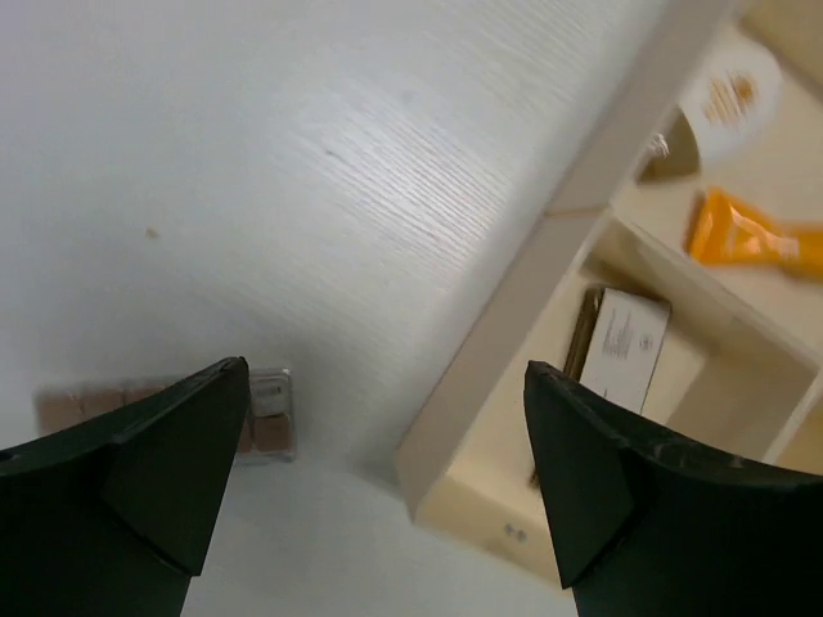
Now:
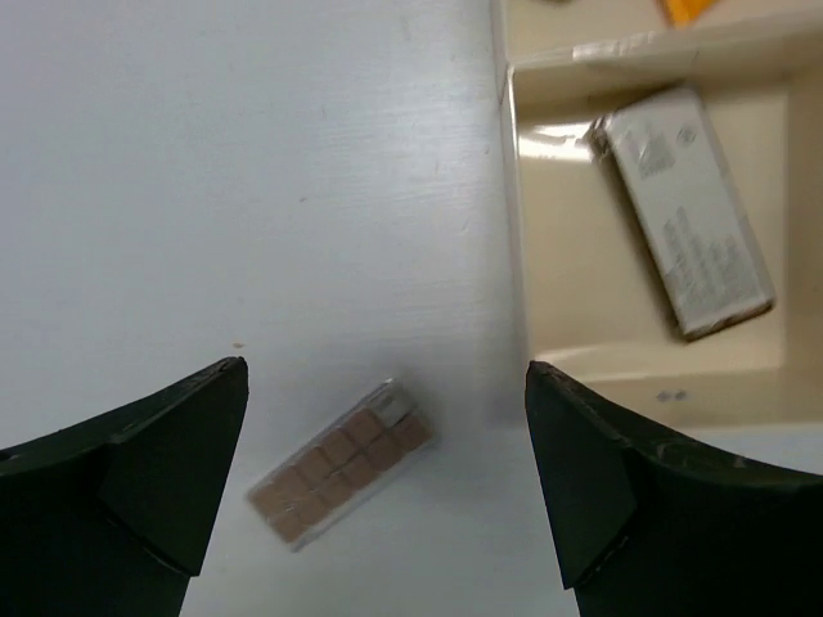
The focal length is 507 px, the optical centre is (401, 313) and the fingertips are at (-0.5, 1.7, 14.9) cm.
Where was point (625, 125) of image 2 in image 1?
[615, 303]
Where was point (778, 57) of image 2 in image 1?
[721, 328]
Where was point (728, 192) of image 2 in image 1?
[641, 402]
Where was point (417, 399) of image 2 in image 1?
[295, 404]
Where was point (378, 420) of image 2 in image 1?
[252, 403]
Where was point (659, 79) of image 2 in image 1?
[654, 286]
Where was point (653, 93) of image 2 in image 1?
[644, 295]
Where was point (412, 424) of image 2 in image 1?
[279, 427]
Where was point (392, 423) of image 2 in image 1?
[263, 414]
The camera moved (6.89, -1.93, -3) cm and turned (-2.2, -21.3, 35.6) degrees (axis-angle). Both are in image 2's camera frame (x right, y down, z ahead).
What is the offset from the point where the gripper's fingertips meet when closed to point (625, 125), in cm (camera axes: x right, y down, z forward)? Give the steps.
In image 1: (615, 303)
Lens distortion: small
Corrected for the turn = (615, 303) rotated by (2.2, 21.3, -35.6) degrees = (809, 56)
Disparity in x = 809 − 625 = 184 px
Pixels from centre = 809 − 401 = 408 px
Depth = (focal length × move right − pixels from centre × move ahead) / disparity = (507 × 6.89 − 408 × (-3)) / 184 = (3493.23 − (-1224)) / 184 = 4717.23 / 184 = 25.6 cm
Right of the camera = (x − centre x) × depth / focal length = (625 − 401) × 25.6 / 507 = 11.3 cm
Down from the camera = (y − centre y) × depth / focal length = (125 − 313) × 25.6 / 507 = -9.5 cm
From the fingertips = (right, down, depth) − fingertips = (11.3, -9.5, 25.6) − (-0.5, 1.7, 14.9) = (11.8, -11.2, 10.7) cm
If I closed now, would that point be between the fingertips? no
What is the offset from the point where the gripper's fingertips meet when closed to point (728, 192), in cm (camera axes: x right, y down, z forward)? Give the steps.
In image 1: (641, 402)
Lens distortion: small
Corrected for the turn = (641, 402) rotated by (2.2, 21.3, -35.6) degrees = (929, 132)
Disparity in x = 929 − 728 = 201 px
Pixels from centre = 929 − 401 = 528 px
Depth = (focal length × move right − pixels from centre × move ahead) / disparity = (507 × 6.89 − 528 × (-3)) / 201 = (3493.23 − (-1584)) / 201 = 5077.23 / 201 = 25.3 cm
Right of the camera ≈ 16.6 cm
Down from the camera ≈ -6.1 cm
From the fingertips = (right, down, depth) − fingertips = (16.6, -6.1, 25.3) − (-0.5, 1.7, 14.9) = (17.1, -7.8, 10.4) cm
If I closed now, would that point be between the fingertips? no
